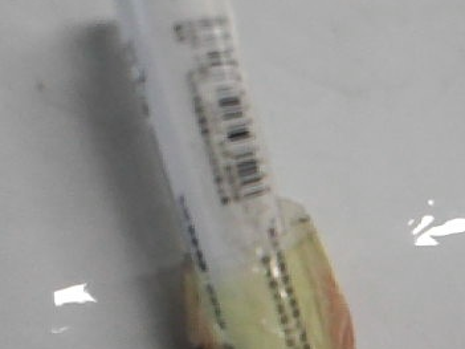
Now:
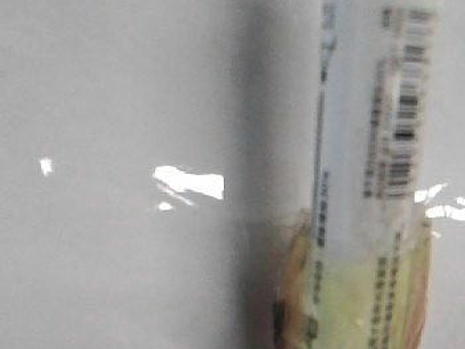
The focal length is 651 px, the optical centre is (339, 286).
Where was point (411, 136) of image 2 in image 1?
[246, 133]
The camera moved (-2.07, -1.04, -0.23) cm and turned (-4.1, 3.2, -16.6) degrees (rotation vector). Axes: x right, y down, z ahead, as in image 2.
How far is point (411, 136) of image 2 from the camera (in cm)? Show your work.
Match in image 1: (246, 133)
Lens distortion: small
With the camera's turn undone = (246, 133) rotated by (4.1, -3.2, 16.6) degrees = (263, 56)
Disparity in x = 263 - 411 = -148 px
Pixels from centre = 263 - 339 = -76 px
Depth = (focal length × move right - pixels from centre × move ahead) / disparity = (651 × (-2.07) - (-76) × (-0.23)) / (-148) = (-1347.57 - 17.48) / (-148) = -1365.05 / (-148) = 9.2 cm
